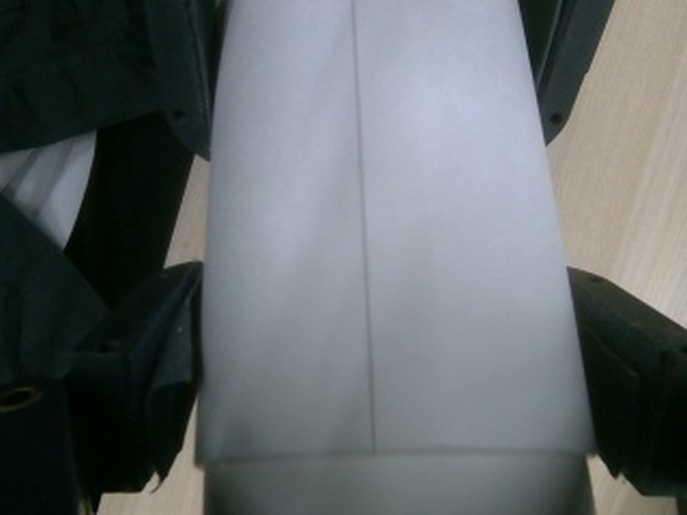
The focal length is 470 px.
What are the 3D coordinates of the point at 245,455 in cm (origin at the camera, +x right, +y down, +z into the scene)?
(-1.4, 2.8, 6.5)

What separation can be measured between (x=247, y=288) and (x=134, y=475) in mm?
31

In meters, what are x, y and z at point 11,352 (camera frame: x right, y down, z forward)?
(-0.192, 0.055, 0.261)

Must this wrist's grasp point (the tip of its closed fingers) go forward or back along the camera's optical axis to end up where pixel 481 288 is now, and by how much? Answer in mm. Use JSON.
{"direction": "back", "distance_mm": 43}

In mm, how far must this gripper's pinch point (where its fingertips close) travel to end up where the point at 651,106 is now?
181

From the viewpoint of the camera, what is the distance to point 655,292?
22.5 cm

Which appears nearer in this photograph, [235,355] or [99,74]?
[235,355]

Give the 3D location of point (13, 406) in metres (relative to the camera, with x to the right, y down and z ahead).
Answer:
(-0.043, 0.020, 0.059)

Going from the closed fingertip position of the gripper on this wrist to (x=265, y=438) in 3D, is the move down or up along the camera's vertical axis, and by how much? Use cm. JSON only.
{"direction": "down", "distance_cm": 1.9}

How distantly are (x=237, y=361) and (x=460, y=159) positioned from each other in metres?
0.046

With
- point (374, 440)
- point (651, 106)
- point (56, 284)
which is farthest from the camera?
point (56, 284)

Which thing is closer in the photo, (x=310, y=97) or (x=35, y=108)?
(x=310, y=97)

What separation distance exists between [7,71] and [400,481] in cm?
26.8

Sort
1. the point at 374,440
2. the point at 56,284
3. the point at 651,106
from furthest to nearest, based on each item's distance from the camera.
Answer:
the point at 56,284
the point at 651,106
the point at 374,440

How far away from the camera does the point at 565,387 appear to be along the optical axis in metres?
0.069

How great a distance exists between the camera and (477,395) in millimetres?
65

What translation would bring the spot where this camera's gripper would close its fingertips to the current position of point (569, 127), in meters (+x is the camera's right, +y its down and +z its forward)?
(0.093, -0.063, 0.092)

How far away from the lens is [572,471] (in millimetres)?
66

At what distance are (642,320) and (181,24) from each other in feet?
0.315

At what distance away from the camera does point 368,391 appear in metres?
0.065

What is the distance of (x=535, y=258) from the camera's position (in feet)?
0.239

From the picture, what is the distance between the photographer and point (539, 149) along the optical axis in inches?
3.11

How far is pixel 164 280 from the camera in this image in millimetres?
83

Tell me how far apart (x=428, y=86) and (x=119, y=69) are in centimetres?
22.4

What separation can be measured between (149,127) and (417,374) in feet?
0.753

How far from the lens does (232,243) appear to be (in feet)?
0.238
